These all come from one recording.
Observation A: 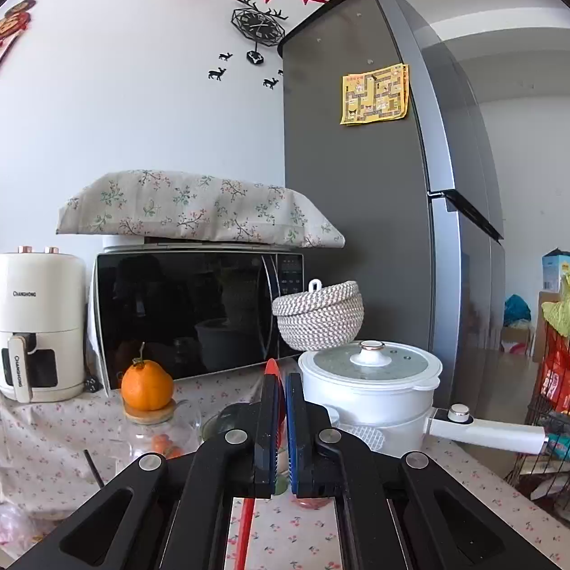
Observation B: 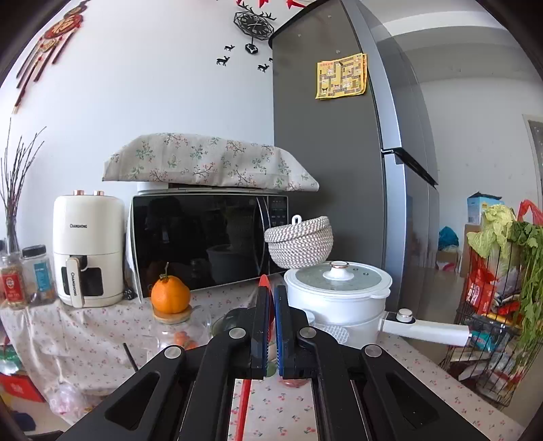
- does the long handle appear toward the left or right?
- Right.
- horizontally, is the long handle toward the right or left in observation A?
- Right.
